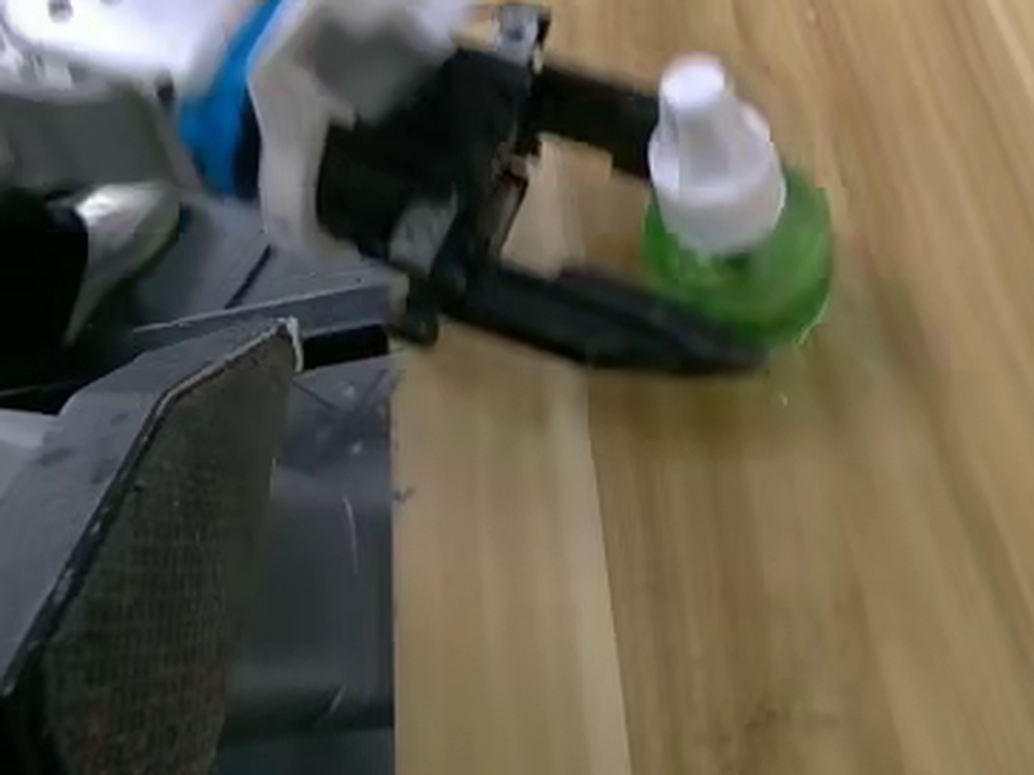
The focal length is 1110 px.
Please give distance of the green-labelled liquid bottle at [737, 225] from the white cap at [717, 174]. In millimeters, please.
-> 16 mm
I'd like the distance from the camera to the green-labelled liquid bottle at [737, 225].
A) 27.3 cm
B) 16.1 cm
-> A
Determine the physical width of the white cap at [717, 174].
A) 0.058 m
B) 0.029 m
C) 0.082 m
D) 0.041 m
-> B
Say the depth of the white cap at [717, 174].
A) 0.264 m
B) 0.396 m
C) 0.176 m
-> A
